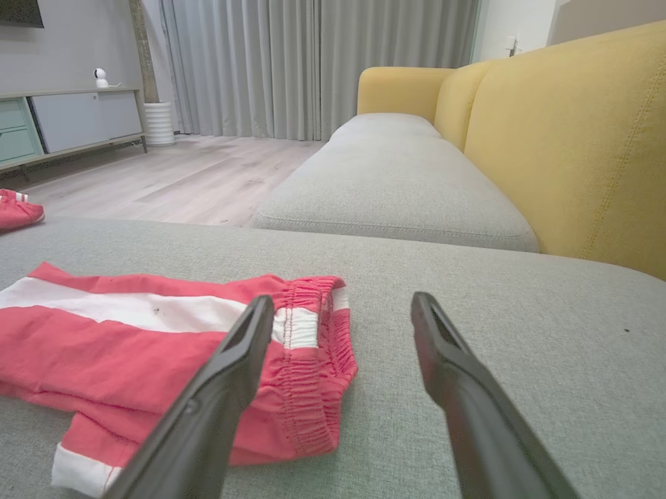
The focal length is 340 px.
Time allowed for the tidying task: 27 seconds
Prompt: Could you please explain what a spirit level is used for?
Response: A spirit level is used to check whether a surface is perfectly horizontal or vertical.

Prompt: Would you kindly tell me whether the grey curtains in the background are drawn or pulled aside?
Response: The grey curtains are drawn across.

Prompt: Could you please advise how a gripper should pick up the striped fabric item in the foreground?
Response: Pinch a fold of the fabric gently and lift it slowly so it doesn't snag or stretch.

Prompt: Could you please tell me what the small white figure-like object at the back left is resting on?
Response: It is resting on top of the low cabinet.

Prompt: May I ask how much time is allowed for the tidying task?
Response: 27 seconds

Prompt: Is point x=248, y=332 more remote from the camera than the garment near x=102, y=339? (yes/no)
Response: no

